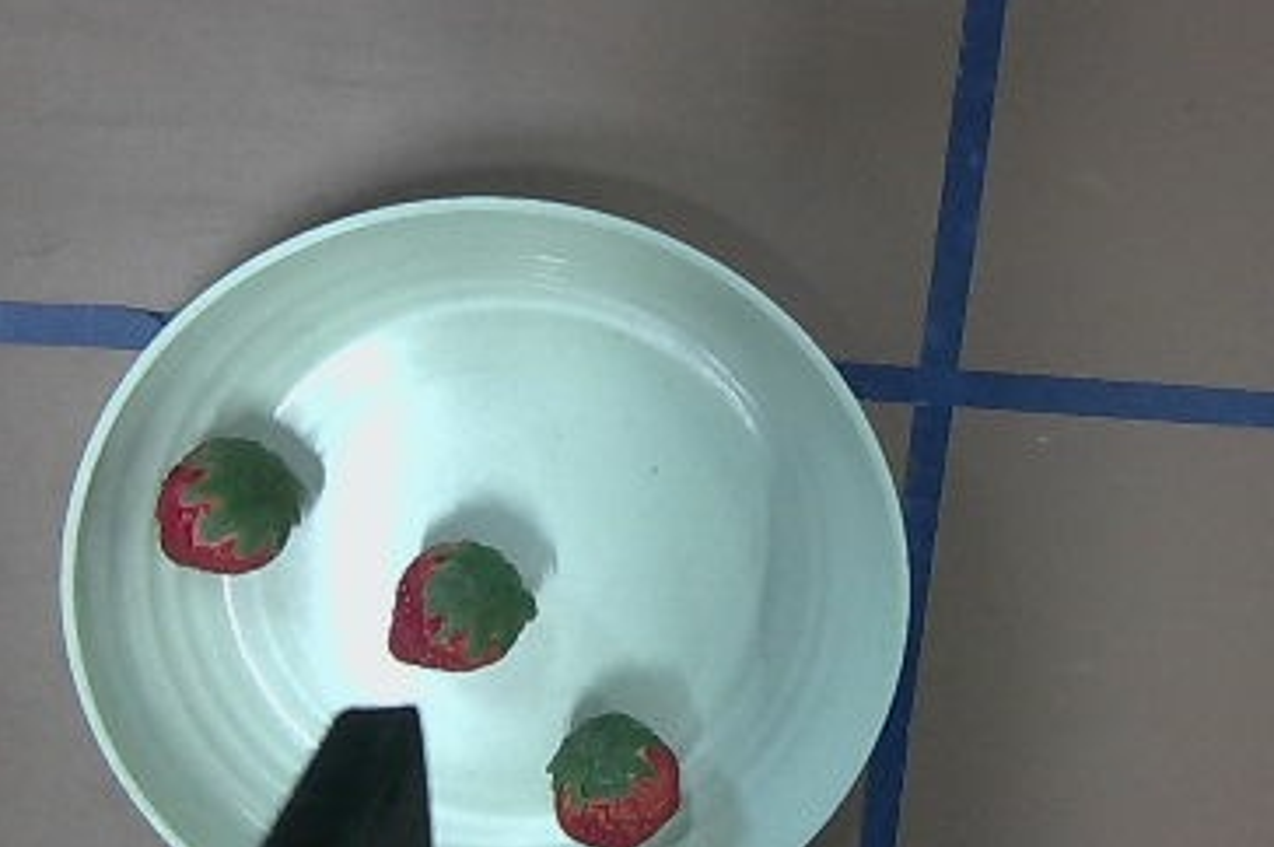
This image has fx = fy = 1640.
At what distance from the camera does the strawberry at pixel [610, 768] appear, in metres? Format: JSON Answer: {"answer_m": 0.40}
What's the as-the-crow-flies distance from the plate at pixel [547, 383] to the strawberry at pixel [610, 768], in metres? Format: JSON Answer: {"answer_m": 0.10}
Tell me if the strawberry at pixel [610, 768] would slide into a 0.01 metres opening without touching the sides. Format: JSON Answer: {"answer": false}
